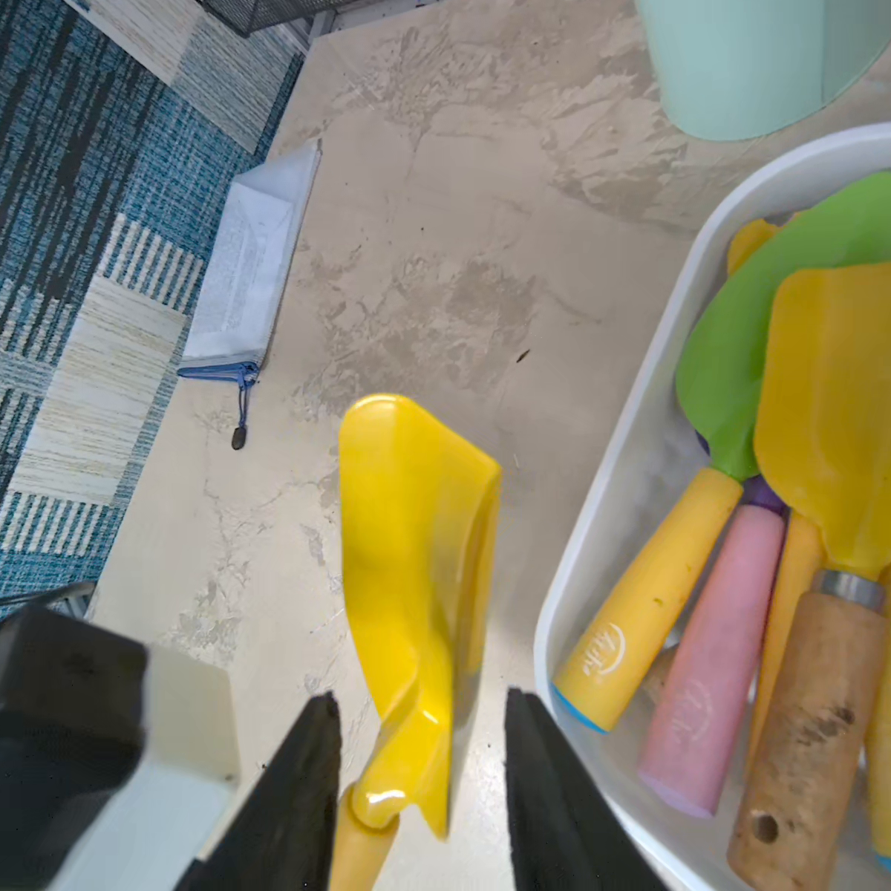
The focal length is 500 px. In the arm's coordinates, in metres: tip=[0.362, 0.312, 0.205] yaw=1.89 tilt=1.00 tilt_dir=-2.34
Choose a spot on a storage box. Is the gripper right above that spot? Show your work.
Storage box: at (633, 471)
Spot straight below the gripper: (603, 694)
Offset right in the image: about 0.017 m
Offset up in the image: about 0.081 m
Image right, in the arm's axes = (cos(yaw), sin(yaw)) = (cos(1.89), sin(1.89)) = (-0.314, 0.949)
Image up, in the arm's axes = (-sin(yaw), cos(yaw)) = (-0.949, -0.314)
Move = offset right * image right + offset up * image up = 0.017 * (-0.314, 0.949) + 0.081 * (-0.949, -0.314) = (-0.082, -0.009) m
Goal = tip + move = (0.362, 0.312) + (-0.082, -0.009) = (0.280, 0.303) m
Distance to move = sqrt((-0.082)^2 + (-0.009)^2) = 0.082 m
Lined up (within 0.02 m)? 0.082 >= 0.02, so no
